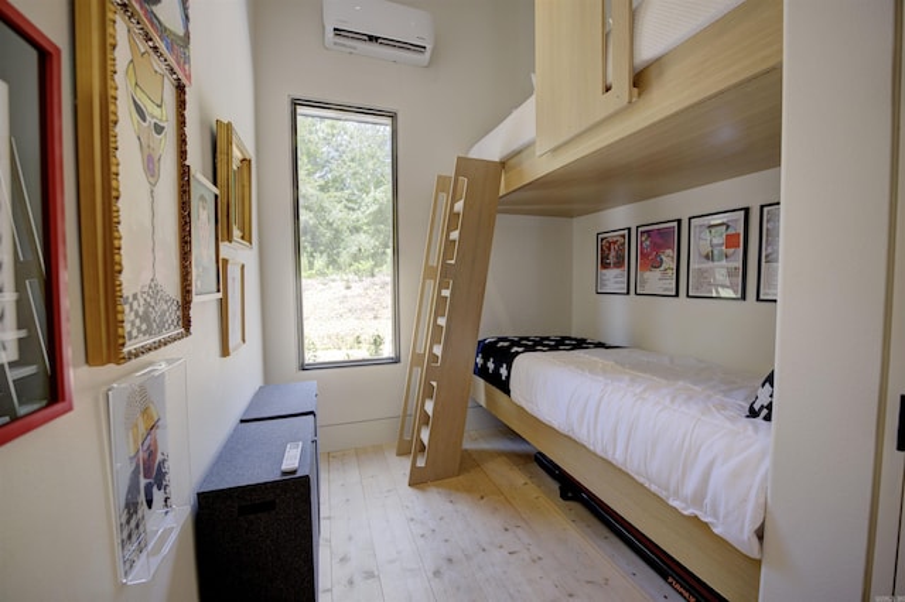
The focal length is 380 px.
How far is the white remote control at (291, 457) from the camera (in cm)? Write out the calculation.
Opposite edges: (294, 441), (288, 473)
Real size across the line of sight ≈ 11.4 cm
Size in pixels = √((294 − 288)² + (473 − 441)²) = 33 px
Distance from the camera = focal length × real size ÷ size in pixels = 380 × 11.4 ÷ 33 = 131.3 cm
